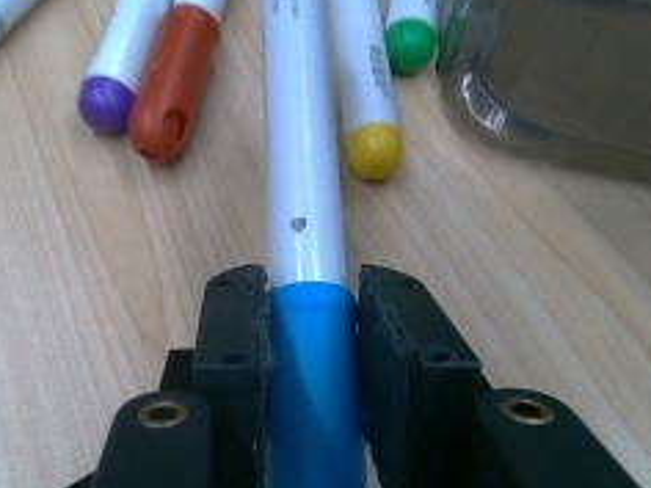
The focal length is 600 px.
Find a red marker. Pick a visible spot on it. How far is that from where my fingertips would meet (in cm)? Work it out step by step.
Where the fingertips would meet: at (308, 308), depth ≈ 11.2 cm
Red marker: at (166, 106), depth ≈ 15.3 cm
Forward = object depth - fingertip depth = 15.3 - 11.2 = 4.1 cm
Right of the fingertips ≈ -3.3 cm
Down from the fingertips ≈ -4.9 cm
Distance = √(forward² + right² + down²) = √(4.1² + (-3.3)² + (-4.9)²) = 7.2 cm
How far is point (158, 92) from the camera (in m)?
0.15
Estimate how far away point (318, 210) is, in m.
0.11
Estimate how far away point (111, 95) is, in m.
0.15
